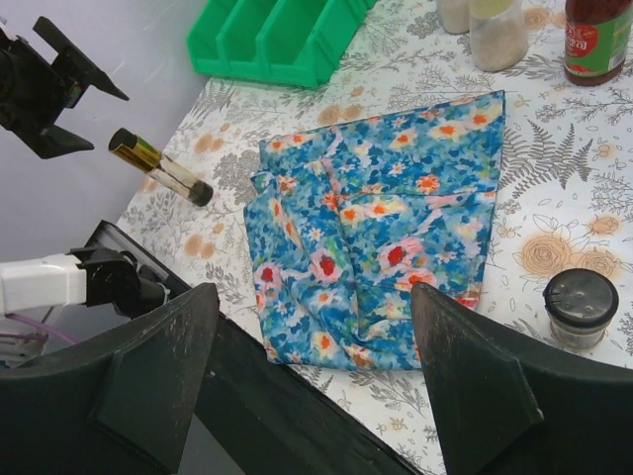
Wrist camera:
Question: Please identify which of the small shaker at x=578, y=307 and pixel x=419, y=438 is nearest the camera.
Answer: the small shaker at x=578, y=307

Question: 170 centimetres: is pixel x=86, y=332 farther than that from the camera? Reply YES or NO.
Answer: NO

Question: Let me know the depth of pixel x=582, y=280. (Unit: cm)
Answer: ~26 centimetres

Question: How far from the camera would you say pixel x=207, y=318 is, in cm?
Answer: ~13 centimetres

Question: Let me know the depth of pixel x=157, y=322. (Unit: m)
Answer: ~0.10 metres

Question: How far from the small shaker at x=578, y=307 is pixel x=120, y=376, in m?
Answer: ~0.28 metres

